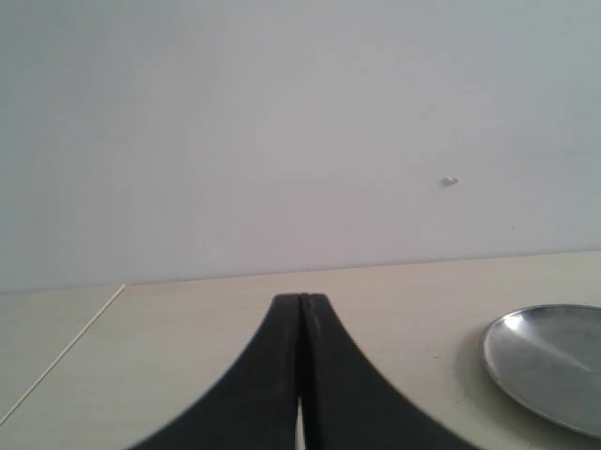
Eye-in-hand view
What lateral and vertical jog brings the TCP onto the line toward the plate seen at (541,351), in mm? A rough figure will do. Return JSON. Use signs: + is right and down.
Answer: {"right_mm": 238, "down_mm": 226}
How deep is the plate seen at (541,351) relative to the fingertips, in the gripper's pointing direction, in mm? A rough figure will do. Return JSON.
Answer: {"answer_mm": 280}
